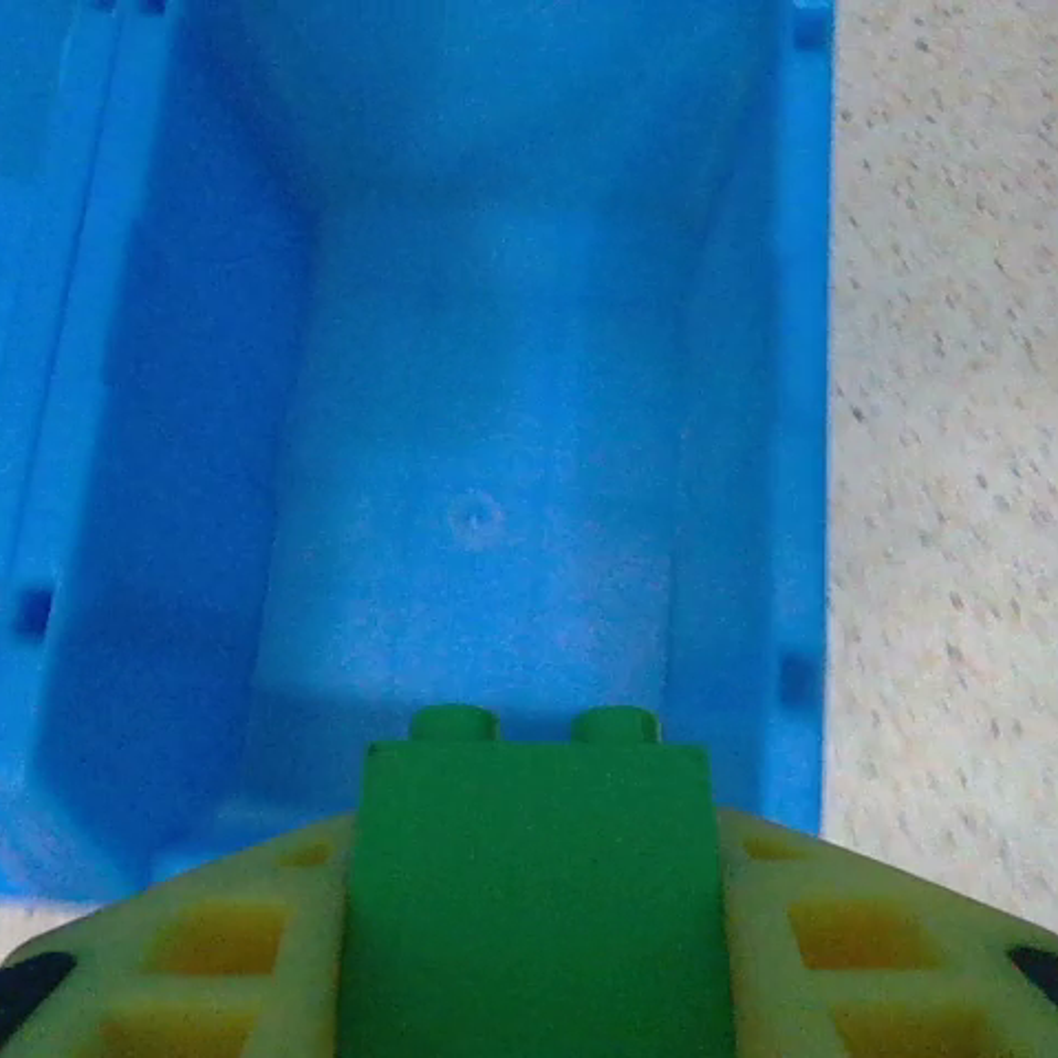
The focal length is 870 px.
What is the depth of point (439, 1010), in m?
0.07
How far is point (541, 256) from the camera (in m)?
0.29
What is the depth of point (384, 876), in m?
0.07
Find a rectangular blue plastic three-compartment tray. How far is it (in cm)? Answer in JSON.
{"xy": [80, 717], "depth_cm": 17.1}
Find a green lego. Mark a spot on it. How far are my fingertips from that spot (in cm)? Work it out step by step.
Where the fingertips would meet: at (534, 858), depth ≈ 9.3 cm
Green lego: at (534, 902), depth ≈ 6.9 cm
Ahead = object depth - fingertip depth = 6.9 - 9.3 = -2.4 cm
Right of the fingertips ≈ 0.0 cm
Down from the fingertips ≈ -0.5 cm
Straight-line distance = sqrt(ahead^2 + right^2 + down^2) = sqrt((-2.4)^2 + 0.0^2 + (-0.5)^2) = 2.5 cm
